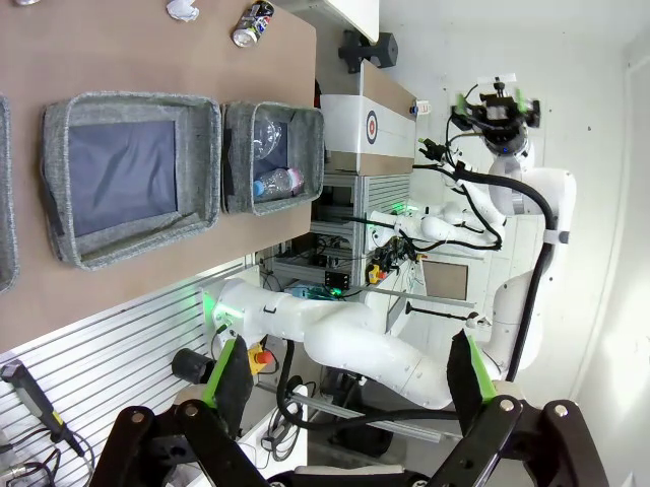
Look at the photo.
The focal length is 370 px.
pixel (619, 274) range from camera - 253.3 centimeters
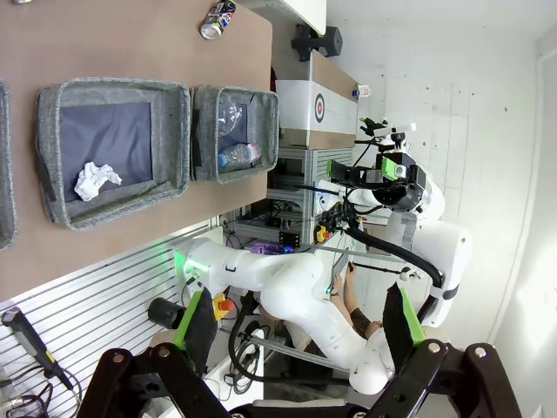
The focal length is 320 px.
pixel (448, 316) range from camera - 330.3 centimeters
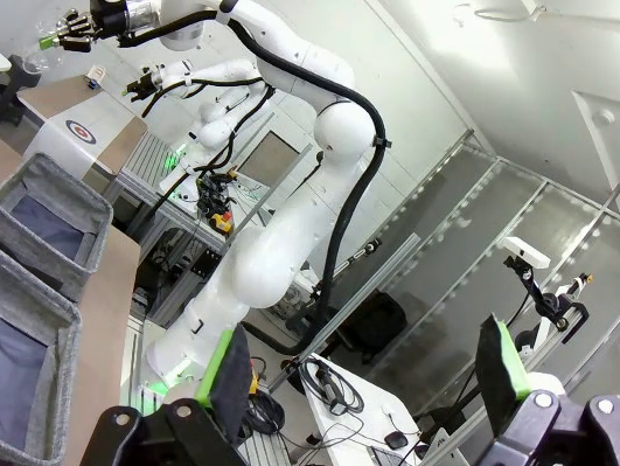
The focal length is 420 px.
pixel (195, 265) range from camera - 200.7 centimeters
